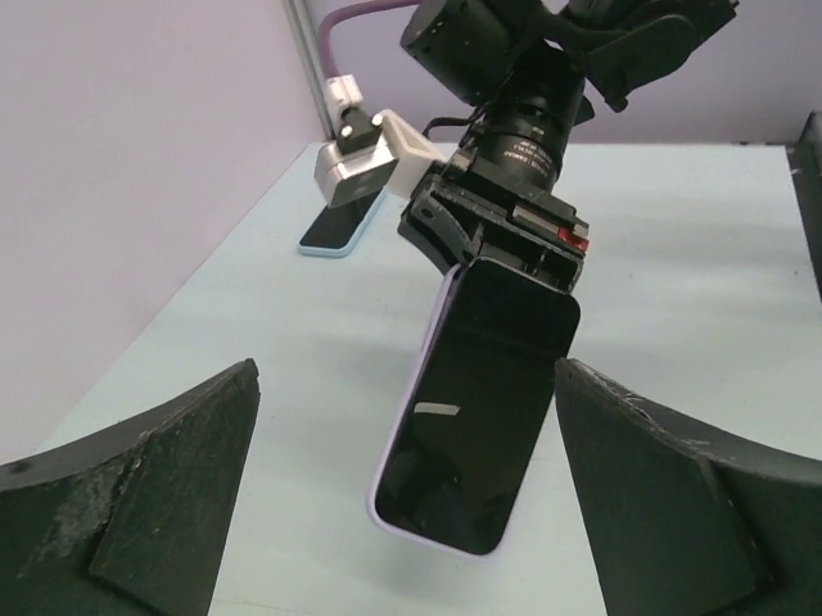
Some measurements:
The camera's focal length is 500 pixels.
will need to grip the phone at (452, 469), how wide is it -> 7 centimetres
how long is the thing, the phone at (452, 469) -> 15 centimetres
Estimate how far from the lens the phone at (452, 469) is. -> 25 centimetres
